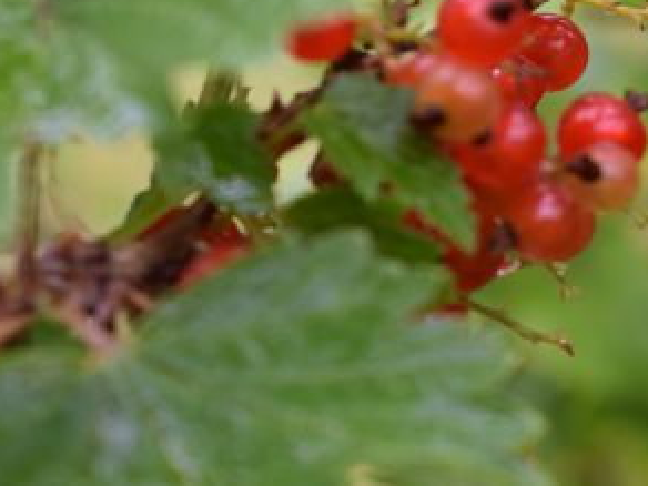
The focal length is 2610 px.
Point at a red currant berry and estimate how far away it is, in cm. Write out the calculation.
Pixel: (447, 94)
Opposite edges: (389, 61), (493, 123)
Span in pixels = sqrt((493 - 389)**2 + (123 - 61)**2) = 121 px
Real span ~ 1.0 cm
Depth = focal length * real span / span in pixels = 2610 * 1.0 / 121 = 21.6 cm
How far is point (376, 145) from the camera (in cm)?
22.4
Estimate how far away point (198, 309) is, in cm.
21.3
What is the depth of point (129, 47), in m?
0.211
